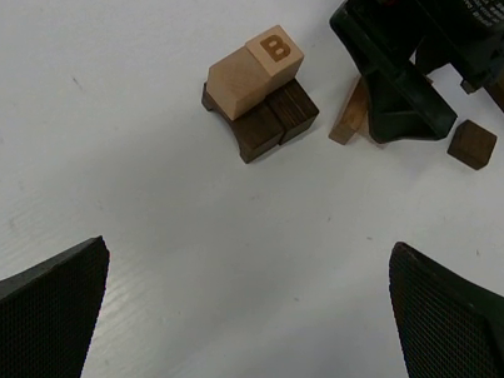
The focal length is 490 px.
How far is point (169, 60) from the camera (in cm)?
37.8
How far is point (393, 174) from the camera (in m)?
0.383
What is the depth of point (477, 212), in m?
0.387
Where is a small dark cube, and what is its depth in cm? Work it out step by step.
Pixel: (473, 143)
Opposite edges: (462, 162), (482, 128)
Size in pixels = sqrt((482 - 462)^2 + (162 - 128)^2) = 39 px
Actual size ≈ 3.3 cm
Distance from the camera = focal length * actual size / size in pixels = 490 * 3.3 / 39 = 41.5 cm
